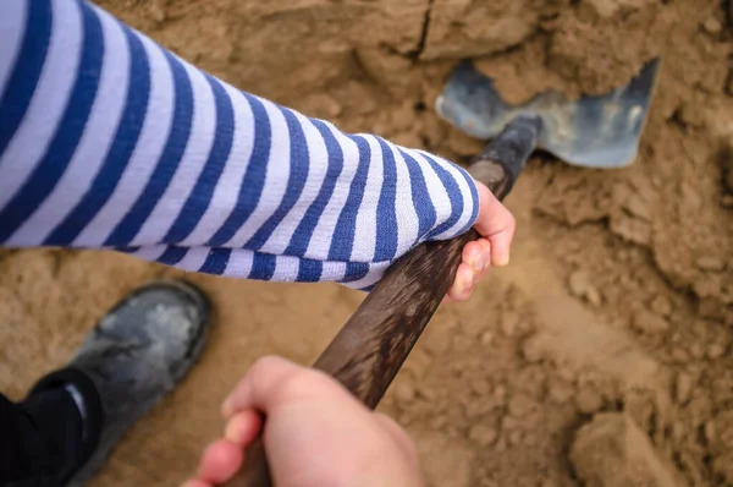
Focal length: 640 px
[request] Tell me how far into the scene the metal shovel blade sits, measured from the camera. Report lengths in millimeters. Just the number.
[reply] 652
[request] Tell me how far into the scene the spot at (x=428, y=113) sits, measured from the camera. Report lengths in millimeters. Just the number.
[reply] 686
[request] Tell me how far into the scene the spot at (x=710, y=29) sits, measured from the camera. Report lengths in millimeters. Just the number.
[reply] 642
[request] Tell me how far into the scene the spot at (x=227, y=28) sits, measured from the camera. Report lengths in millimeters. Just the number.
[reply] 547
